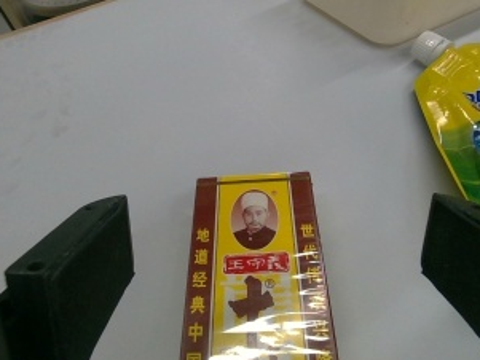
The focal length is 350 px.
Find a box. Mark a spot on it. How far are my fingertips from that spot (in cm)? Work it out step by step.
Where the fingertips would meet: pixel (269, 214), depth ≈ 11.4 cm
Box: pixel (259, 336), depth ≈ 12.9 cm
Forward = object depth - fingertip depth = 12.9 - 11.4 = 1.5 cm
Right of the fingertips ≈ -0.2 cm
Down from the fingertips ≈ 4.7 cm
Straight-line distance = √(forward² + right² + down²) = √(1.5² + (-0.2)² + 4.7²) = 4.9 cm
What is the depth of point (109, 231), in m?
0.08
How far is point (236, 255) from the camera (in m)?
0.15
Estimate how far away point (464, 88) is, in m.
0.22
